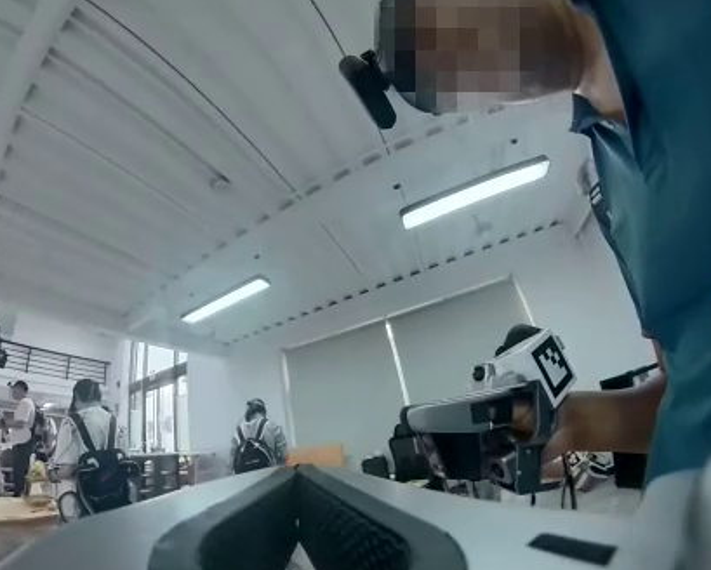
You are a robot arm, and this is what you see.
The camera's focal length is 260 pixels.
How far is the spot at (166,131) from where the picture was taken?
47 inches
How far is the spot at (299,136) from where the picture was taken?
61 inches
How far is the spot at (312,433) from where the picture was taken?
130 inches
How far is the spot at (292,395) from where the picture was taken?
142 inches
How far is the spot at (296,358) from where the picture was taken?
150 inches
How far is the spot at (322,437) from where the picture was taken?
128 inches
